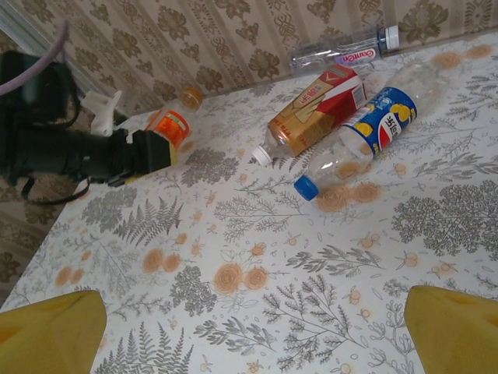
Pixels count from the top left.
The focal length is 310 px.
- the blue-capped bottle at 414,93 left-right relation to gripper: right
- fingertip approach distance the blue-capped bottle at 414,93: 0.321 meters
